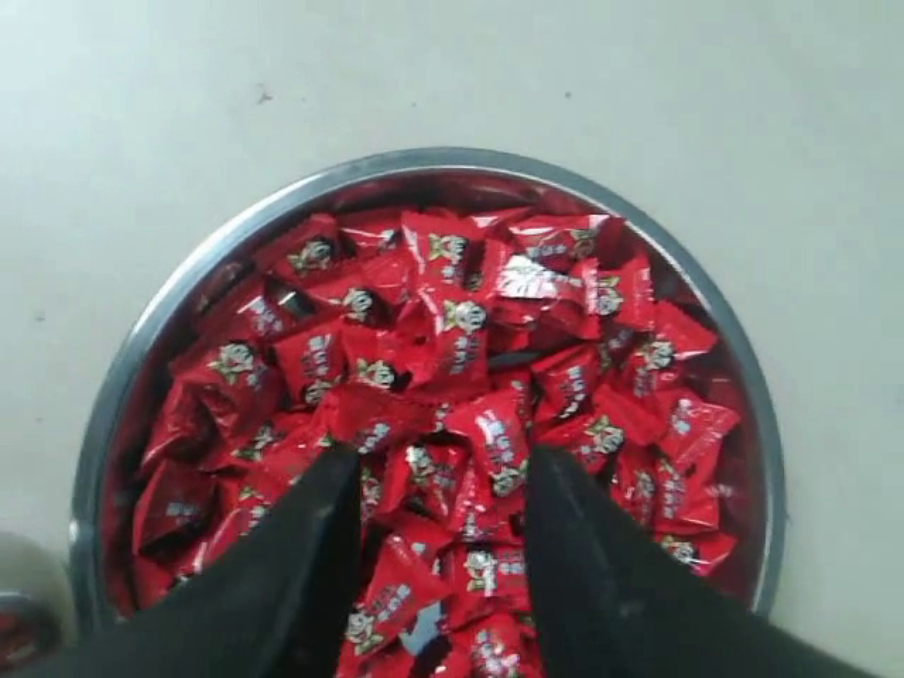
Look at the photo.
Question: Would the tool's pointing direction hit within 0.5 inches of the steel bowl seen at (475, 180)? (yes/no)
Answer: No

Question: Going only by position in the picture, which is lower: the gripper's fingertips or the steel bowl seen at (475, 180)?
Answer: In the picture, the gripper's fingertips appear lower than the steel bowl seen at (475, 180).

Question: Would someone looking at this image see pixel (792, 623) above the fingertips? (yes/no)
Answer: No.

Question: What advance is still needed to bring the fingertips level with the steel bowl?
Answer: Projected onto the approach axis, the distance from the fingertips to the steel bowl comes to 5.9 inches.

